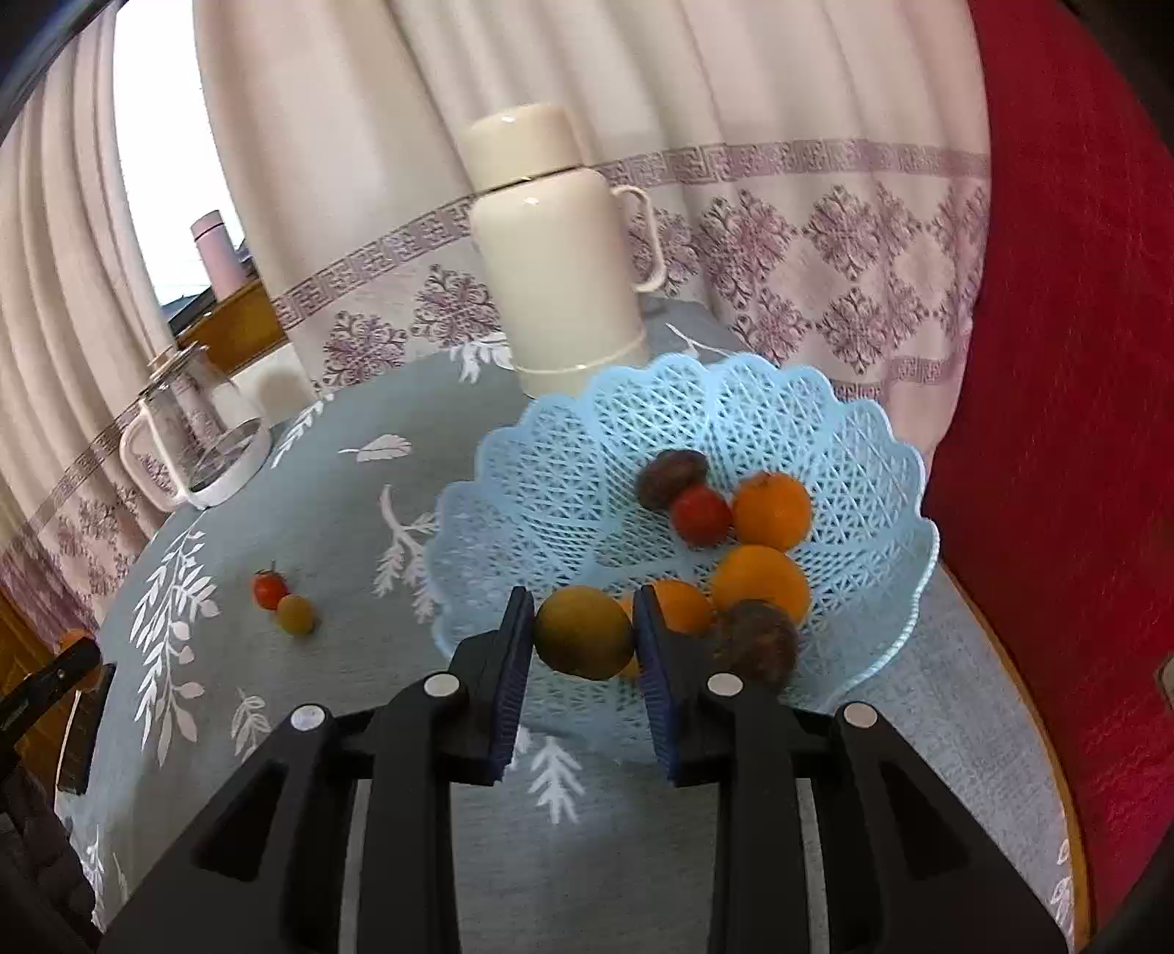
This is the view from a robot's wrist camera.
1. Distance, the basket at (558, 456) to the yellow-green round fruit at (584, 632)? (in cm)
16.1
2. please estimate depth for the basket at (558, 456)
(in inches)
10.2
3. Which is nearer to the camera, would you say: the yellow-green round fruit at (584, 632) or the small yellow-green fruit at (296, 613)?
yellow-green round fruit
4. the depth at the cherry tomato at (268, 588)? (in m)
0.256
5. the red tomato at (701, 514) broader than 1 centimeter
yep
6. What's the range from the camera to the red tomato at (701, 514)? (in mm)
202
